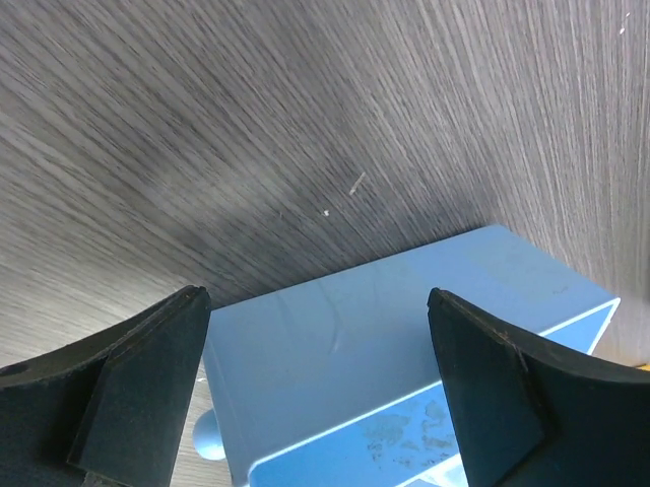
> What depth does the camera see pixel (525, 291) at?
1. 30.9 centimetres
2. 16.7 centimetres
2
> how far is pixel (299, 156) from pixel (263, 308) in real life
1. 6.4 centimetres
2. 3.9 centimetres
1
> Estimate how far from the lens pixel (346, 85) is.
1. 13.9 centimetres
2. 54.6 centimetres
3. 27.6 centimetres
4. 108.1 centimetres
1
